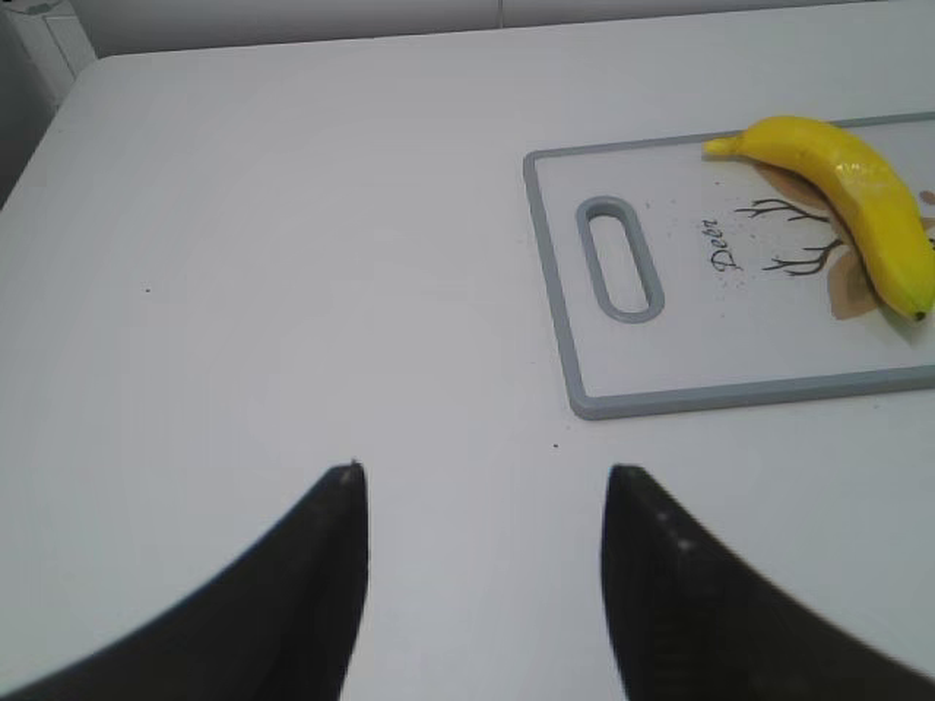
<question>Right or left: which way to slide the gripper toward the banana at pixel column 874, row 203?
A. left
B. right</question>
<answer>B. right</answer>
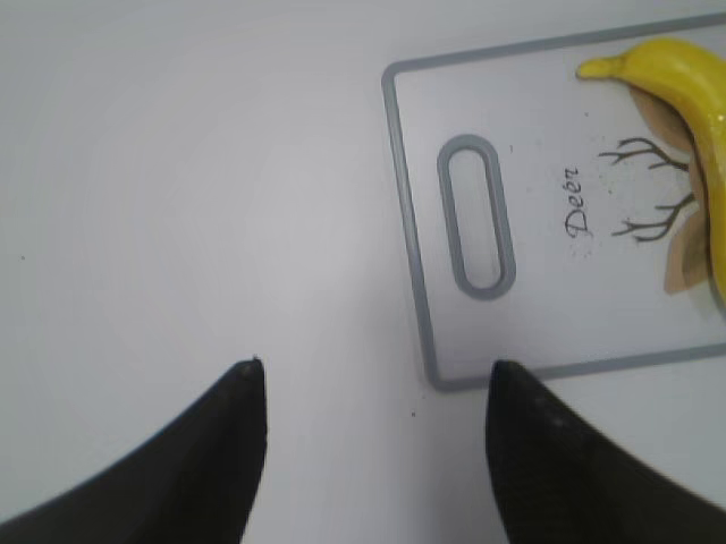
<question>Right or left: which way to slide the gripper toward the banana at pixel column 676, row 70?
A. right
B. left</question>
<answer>A. right</answer>
